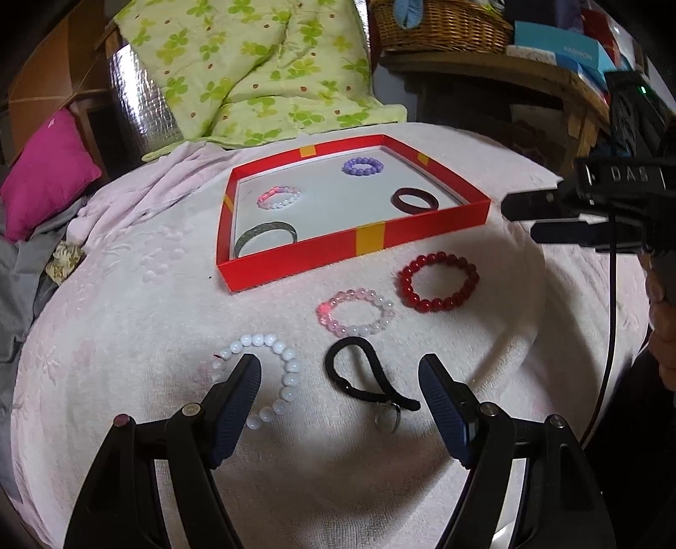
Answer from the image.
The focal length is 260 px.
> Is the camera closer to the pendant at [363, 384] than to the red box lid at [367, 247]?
yes
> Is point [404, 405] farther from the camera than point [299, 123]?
no
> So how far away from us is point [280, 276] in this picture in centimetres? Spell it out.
twenty-one centimetres
